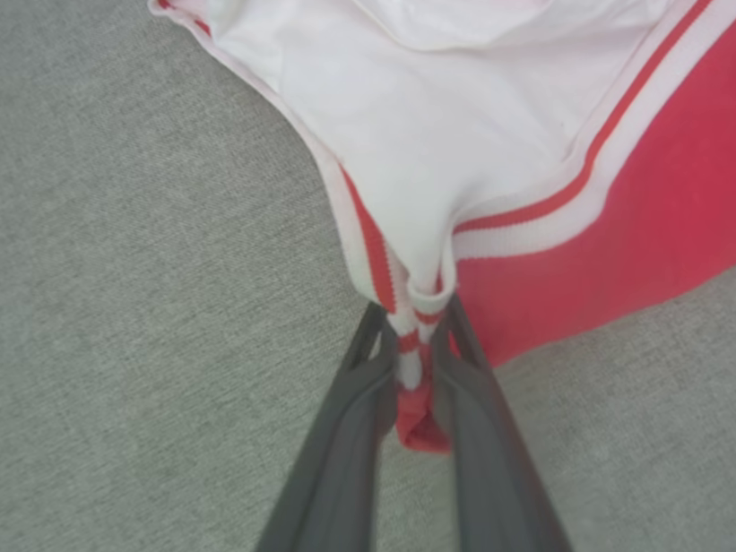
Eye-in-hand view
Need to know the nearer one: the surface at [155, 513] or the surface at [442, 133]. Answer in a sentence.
In the depth comparison of the surface at [155, 513] and the surface at [442, 133], the closer one is the surface at [442, 133].
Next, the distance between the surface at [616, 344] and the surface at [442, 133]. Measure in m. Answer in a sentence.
A straight line from the surface at [616, 344] to the surface at [442, 133] would be 0.090 metres long.
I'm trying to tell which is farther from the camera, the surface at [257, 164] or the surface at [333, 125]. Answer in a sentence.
Between the surface at [257, 164] and the surface at [333, 125], the greater distance from the camera belongs to the surface at [257, 164].
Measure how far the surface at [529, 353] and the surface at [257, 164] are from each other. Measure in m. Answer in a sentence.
From the surface at [529, 353] to the surface at [257, 164] it is 0.112 metres.
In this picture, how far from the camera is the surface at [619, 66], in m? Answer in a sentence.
The distance between the lens and the surface at [619, 66] is 0.133 metres.
